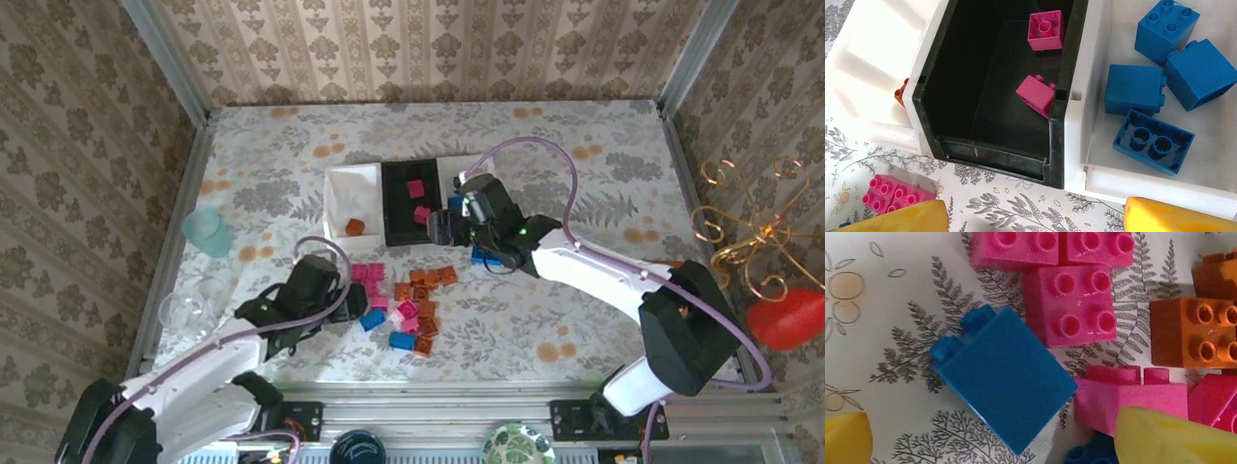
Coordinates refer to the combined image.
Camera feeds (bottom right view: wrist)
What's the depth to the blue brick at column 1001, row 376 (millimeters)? roughly 111 millimeters
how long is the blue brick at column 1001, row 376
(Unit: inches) roughly 1.9 inches
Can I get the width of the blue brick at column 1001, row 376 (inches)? roughly 1.2 inches
